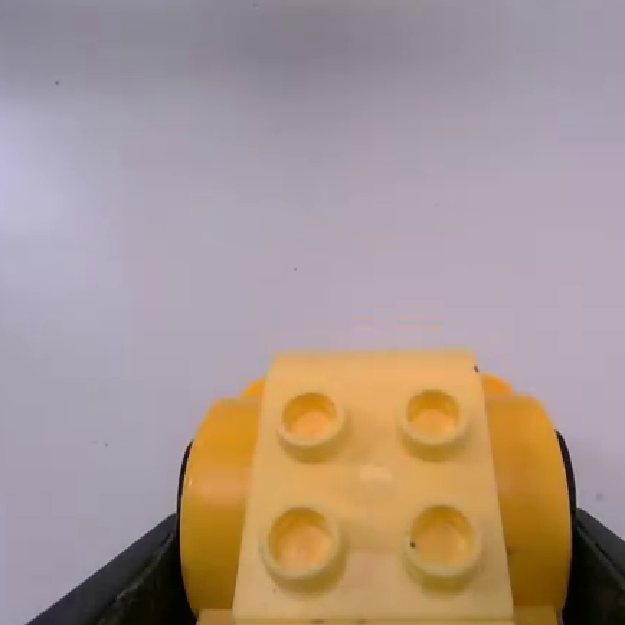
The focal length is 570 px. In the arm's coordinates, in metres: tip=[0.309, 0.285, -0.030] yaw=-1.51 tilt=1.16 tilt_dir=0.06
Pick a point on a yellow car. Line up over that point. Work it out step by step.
Yellow car: at (376, 483)
Where the gripper would land: (380, 544)
Error right in the image: about 0.000 m
Error up in the image: about -0.003 m
Image right, in the arm's axes = (cos(yaw), sin(yaw)) = (cos(-1.51), sin(-1.51)) = (0.061, -0.998)
Image up, in the arm's axes = (-sin(yaw), cos(yaw)) = (0.998, 0.061)
Move = error right * image right + error up * image up = 0.000 * (0.061, -0.998) + (-0.003) * (0.998, 0.061) = (-0.003, 0.000) m
New position = tip + move = (0.309, 0.285) + (-0.003, 0.000) = (0.306, 0.285) m
Length of the move = sqrt((-0.003)^2 + 0.000^2) = 0.003 m
Lined up before the move (within 0.02 m)? 0.003 < 0.02, so yes
